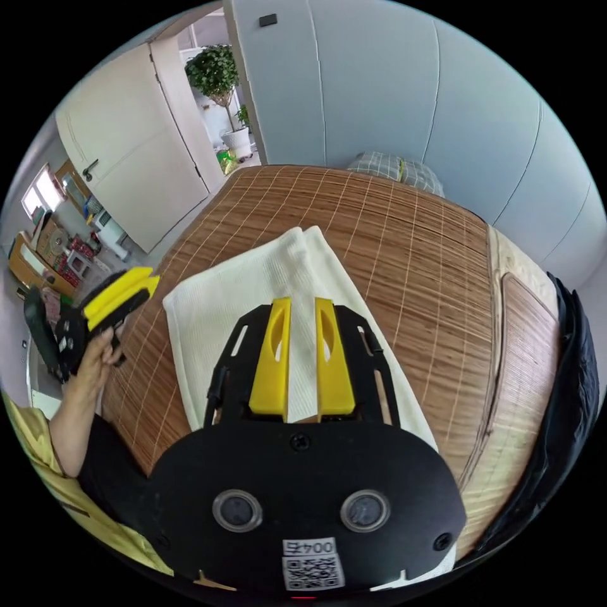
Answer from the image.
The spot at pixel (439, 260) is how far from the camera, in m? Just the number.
0.227
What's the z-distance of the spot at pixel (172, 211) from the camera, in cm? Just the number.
103.4
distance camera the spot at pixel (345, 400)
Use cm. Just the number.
6.1
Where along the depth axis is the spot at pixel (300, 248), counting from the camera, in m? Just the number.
0.255
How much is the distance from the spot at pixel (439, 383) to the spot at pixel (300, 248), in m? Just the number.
0.263
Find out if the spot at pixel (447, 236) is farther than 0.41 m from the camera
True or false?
false
